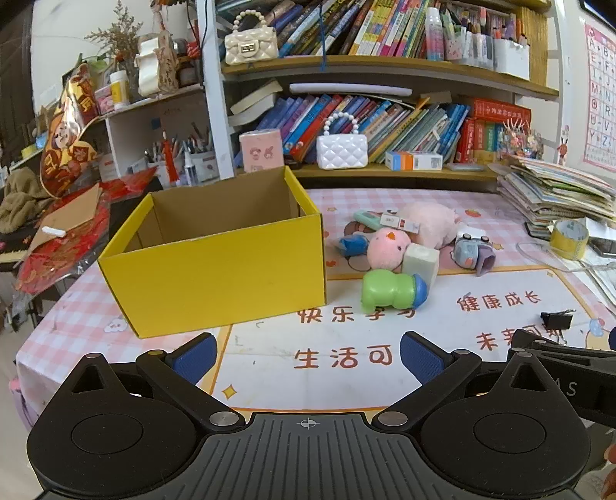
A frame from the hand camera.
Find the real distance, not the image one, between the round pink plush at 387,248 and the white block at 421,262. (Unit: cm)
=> 4.5
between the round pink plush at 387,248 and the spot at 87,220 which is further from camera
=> spot at 87,220
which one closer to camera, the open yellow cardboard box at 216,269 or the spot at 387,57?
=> open yellow cardboard box at 216,269
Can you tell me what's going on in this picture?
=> A black gripper reaches toward a table with a checked cloth, where a big open yellow box sits beside a group of small soft toys, with crowded bookshelves behind.
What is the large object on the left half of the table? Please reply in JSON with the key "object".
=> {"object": "open yellow box"}
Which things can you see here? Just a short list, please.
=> Box, soft toys, books, shelves, handbags, papers, tape, table, gripper
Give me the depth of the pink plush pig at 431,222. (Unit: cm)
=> 38.1
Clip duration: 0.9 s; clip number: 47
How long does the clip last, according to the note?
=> The clip lasts 0.9 s.
